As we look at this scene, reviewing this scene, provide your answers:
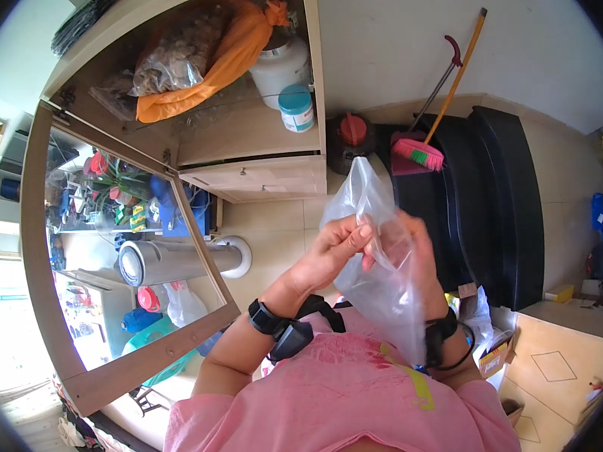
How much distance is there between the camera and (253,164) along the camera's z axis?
843 millimetres

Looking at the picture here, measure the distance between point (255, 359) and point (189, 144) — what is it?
2.841 ft

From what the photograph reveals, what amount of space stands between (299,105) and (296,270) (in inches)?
20.34

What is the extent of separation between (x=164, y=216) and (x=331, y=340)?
1197mm

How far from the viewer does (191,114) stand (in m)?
0.748

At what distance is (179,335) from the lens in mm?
437

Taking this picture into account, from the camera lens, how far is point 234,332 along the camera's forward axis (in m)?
0.307

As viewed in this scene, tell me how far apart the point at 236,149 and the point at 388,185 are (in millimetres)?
1089

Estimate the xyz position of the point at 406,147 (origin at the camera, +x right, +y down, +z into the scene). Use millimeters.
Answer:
(657, -485, 1274)

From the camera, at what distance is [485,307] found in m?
1.003

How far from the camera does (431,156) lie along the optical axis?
1.276m

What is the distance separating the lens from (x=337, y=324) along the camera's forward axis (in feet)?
1.442

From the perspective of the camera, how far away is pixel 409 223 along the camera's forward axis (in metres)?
0.269

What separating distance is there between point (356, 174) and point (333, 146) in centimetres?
105.7

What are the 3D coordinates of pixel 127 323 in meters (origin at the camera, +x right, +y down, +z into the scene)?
(-1.256, 0.726, 1.221)

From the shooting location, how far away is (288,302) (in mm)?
307

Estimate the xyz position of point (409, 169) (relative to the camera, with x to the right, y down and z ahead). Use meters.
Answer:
(0.739, -0.378, 1.422)
